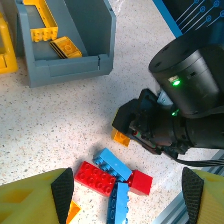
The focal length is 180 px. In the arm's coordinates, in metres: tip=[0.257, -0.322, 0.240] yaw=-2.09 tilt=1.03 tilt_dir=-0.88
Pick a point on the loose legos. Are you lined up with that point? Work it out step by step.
Loose legos: pixel (93, 176)
Where the gripper would land if lowered straight down: (51, 192)
Offset right in the picture ≈ 0.056 m
Offset up in the picture ≈ 0.024 m
Picture right, in the arm's axes = (cos(yaw), sin(yaw)) = (cos(-2.09), sin(-2.09)) = (-0.496, -0.868)
Picture up, in the arm's axes = (-sin(yaw), cos(yaw)) = (0.868, -0.496)
Move = offset right · picture right + offset up · picture up = 0.056 · (-0.496, -0.868) + 0.024 · (0.868, -0.496) = (-0.007, -0.061) m
Goal = tip + move = (0.257, -0.322) + (-0.007, -0.061) = (0.250, -0.383) m
Distance to move = √((-0.007)² + (-0.061)²) = 0.061 m
Lined up (within 0.02 m)? 0.061 ≥ 0.02, so no
